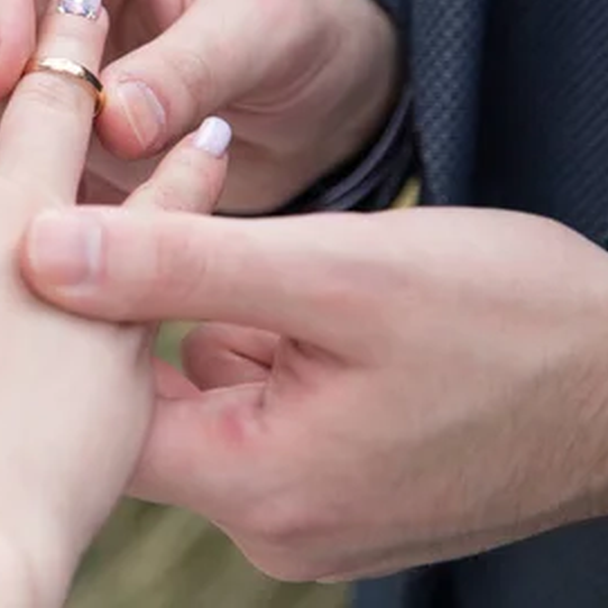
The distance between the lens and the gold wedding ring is 576 mm.
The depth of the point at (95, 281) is 519 mm.
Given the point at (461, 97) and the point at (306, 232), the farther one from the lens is the point at (461, 97).
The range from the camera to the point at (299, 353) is 533 mm.
